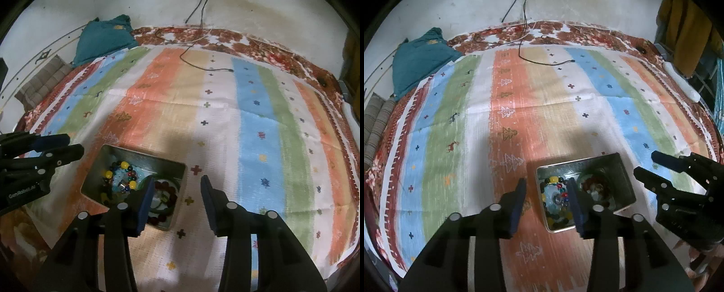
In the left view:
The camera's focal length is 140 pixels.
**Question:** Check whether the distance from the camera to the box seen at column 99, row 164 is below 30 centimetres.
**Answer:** Yes.

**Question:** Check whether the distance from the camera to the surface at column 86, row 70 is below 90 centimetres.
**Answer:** Yes.

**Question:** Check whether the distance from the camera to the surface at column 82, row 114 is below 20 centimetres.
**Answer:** No.

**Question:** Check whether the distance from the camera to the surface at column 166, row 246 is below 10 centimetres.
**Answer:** No.

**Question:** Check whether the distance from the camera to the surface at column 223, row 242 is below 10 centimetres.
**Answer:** No.

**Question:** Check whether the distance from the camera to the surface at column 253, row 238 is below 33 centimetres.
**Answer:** Yes.

